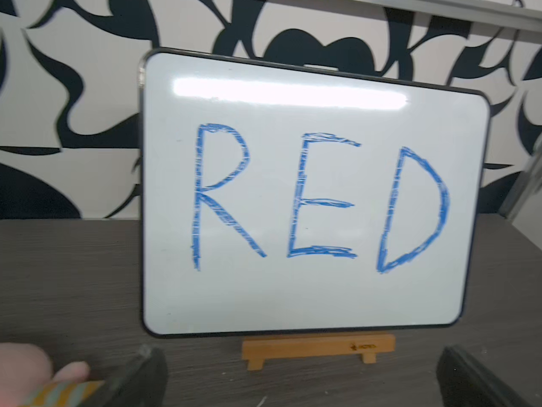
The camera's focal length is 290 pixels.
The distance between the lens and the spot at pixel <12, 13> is 0.429 m.
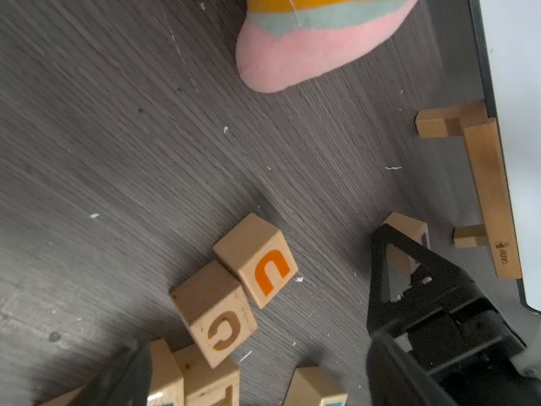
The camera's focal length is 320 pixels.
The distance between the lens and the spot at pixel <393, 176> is 0.271 m.
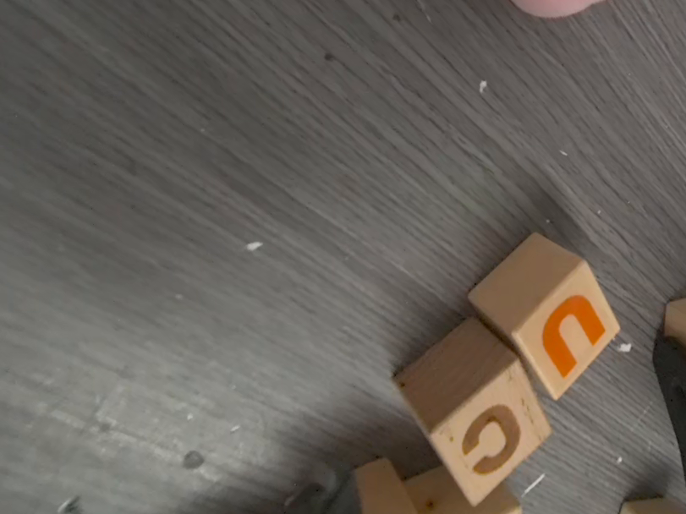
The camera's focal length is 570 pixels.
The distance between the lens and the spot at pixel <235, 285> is 0.157 m.
